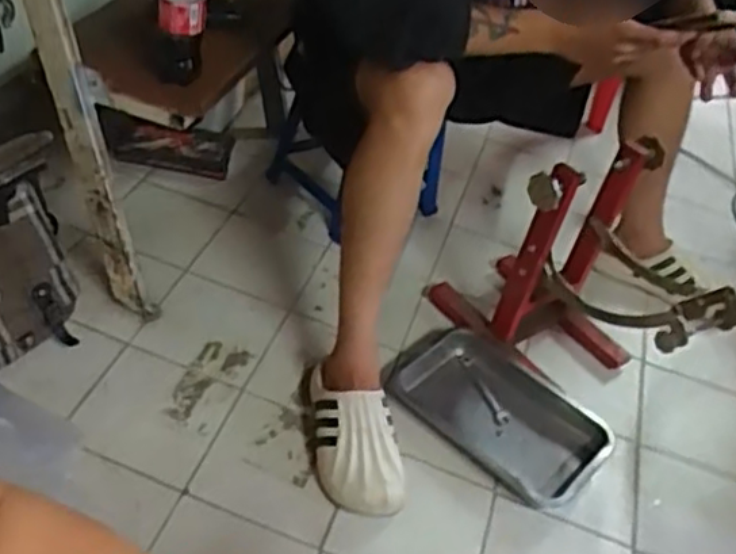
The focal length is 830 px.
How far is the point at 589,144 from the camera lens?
6.212 ft

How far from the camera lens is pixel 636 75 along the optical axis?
53.26 inches

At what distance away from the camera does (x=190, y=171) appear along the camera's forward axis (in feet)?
5.076

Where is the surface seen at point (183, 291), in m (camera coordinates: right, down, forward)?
(-0.302, 0.024, 1.337)

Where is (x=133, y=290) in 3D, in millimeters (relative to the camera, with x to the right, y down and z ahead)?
(-365, 21, 1267)

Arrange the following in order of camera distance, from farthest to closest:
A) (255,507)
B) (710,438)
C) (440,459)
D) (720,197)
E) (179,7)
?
(720,197), (710,438), (440,459), (255,507), (179,7)

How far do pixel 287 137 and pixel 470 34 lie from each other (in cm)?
67.2

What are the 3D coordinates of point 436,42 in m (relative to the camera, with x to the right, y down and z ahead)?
(0.083, -0.286, 1.003)

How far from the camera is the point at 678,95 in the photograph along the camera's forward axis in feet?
4.491

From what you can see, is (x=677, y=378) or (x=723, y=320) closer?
(x=723, y=320)

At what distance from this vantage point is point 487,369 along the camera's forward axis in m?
1.368

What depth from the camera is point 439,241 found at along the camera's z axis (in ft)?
5.190

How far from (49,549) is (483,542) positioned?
34.82 inches

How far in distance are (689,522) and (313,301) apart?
0.641m

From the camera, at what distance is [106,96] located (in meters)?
1.058

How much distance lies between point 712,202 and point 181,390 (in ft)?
3.901

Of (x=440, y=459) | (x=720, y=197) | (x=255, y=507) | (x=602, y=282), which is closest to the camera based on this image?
(x=255, y=507)

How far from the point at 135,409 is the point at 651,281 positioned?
957 millimetres

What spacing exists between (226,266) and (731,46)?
0.821m

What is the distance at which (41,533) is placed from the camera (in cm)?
33.4

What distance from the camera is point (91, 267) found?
1311mm

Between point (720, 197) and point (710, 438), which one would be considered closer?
point (710, 438)

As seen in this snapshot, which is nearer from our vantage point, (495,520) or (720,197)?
(495,520)
